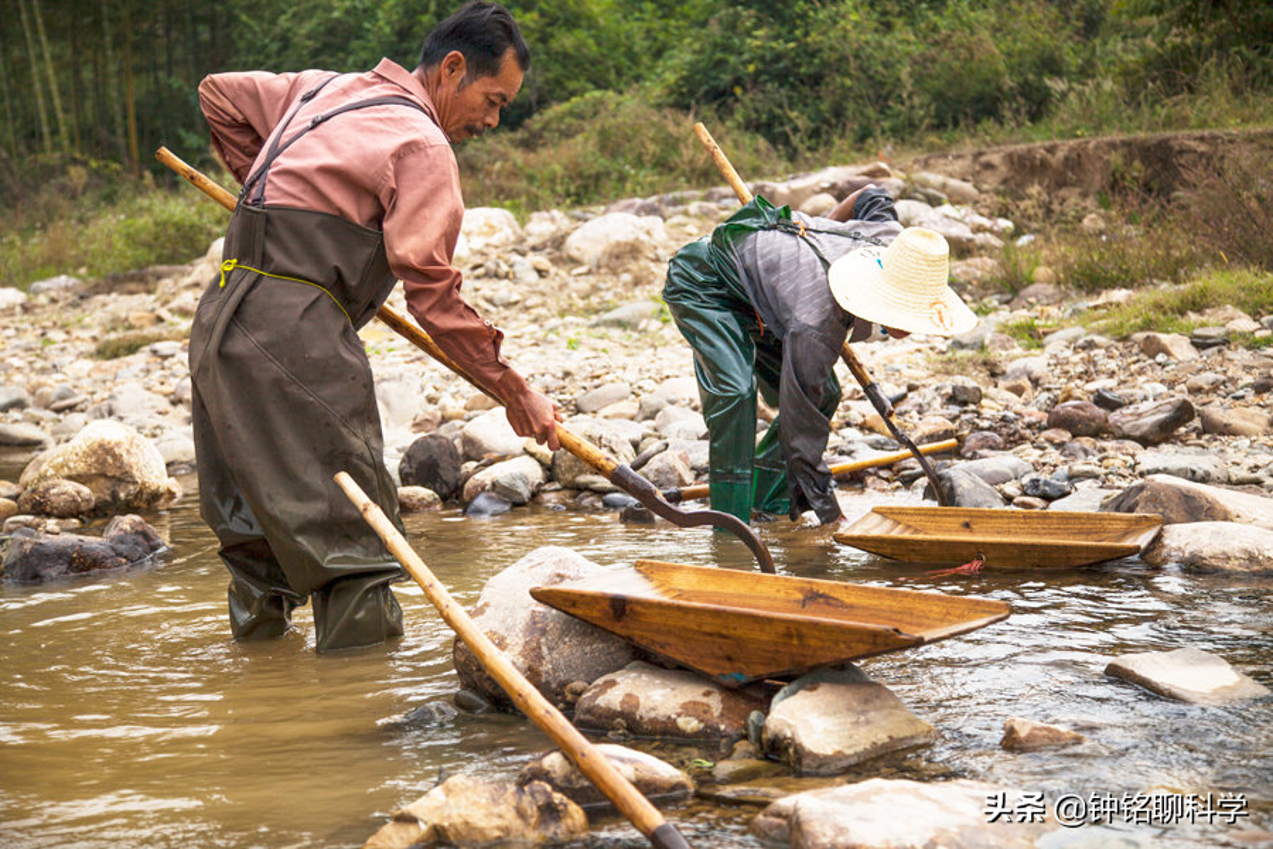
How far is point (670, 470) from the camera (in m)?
6.301
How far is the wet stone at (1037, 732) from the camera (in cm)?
285.2
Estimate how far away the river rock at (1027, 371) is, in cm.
758.6
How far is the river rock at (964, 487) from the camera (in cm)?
548.8
